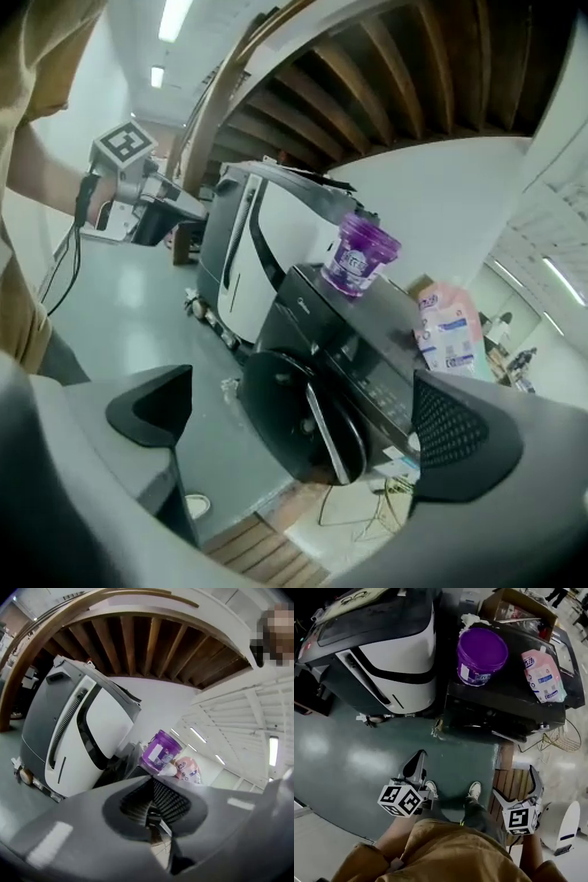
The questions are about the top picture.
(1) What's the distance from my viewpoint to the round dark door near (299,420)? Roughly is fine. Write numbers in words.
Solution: Forty-two centimetres.
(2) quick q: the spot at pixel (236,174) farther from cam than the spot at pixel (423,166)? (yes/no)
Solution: No.
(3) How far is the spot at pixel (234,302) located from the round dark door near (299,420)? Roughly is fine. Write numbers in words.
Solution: Sixty-one centimetres.
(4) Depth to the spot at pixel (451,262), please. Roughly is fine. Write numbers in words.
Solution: One hundred twelve centimetres.
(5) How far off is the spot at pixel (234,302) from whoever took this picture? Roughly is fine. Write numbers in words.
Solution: Eighty-four centimetres.
